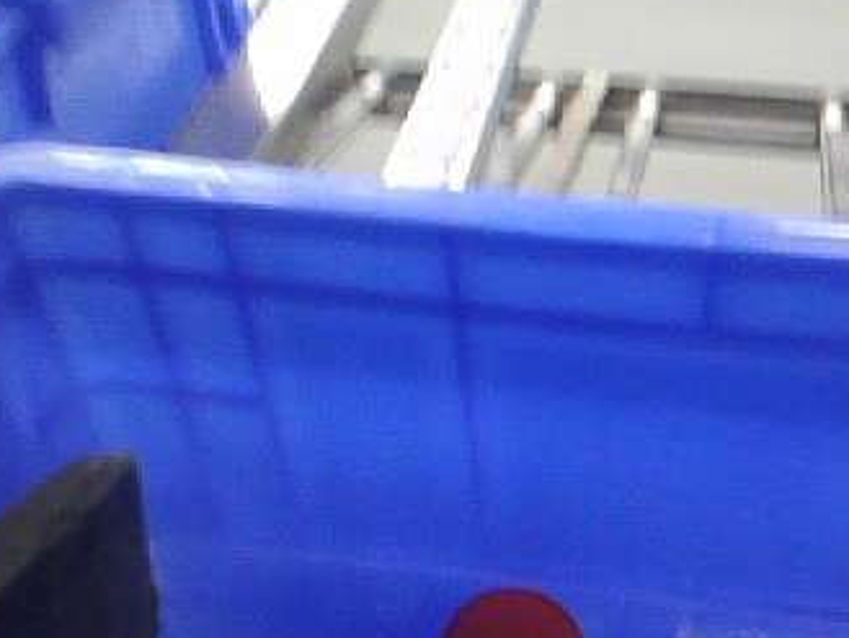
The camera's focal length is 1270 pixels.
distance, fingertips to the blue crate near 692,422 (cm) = 25.6
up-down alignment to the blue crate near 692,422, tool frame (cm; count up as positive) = -12.2
